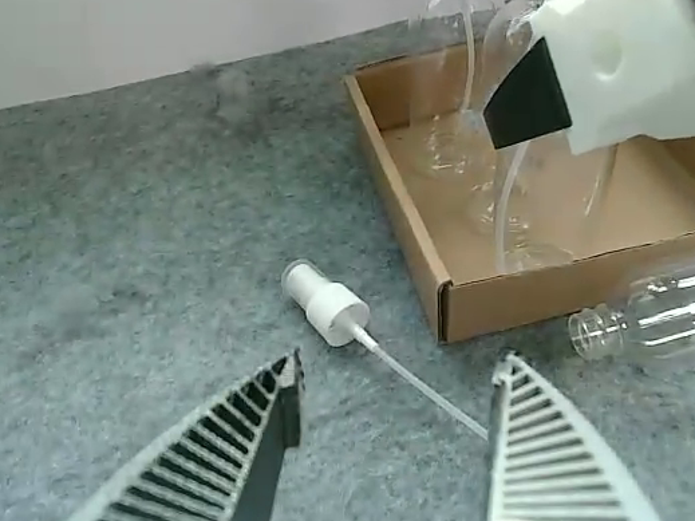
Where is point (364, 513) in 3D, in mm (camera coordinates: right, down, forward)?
(6, 90, 213)

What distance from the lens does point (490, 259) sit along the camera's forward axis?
11.10 inches

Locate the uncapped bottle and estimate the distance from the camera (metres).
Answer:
(671, 326), 0.247 metres

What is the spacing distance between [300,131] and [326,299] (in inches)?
5.74

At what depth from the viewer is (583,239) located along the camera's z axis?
28.4cm

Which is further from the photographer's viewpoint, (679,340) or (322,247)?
(322,247)

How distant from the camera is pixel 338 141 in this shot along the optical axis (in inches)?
13.89

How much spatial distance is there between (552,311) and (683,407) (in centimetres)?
5.7

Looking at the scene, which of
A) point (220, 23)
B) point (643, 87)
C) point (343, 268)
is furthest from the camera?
point (220, 23)

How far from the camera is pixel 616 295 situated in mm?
249

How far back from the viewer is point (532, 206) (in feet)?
0.99

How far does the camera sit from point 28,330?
28.6 cm

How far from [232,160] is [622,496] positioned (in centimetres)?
30.2

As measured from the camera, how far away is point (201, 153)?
36.0cm

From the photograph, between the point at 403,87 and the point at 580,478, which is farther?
the point at 403,87

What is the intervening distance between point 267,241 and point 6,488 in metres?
0.16

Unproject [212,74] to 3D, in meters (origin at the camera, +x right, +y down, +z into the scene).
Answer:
(-0.093, -0.128, 0.417)

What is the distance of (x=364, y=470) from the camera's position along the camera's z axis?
0.732ft
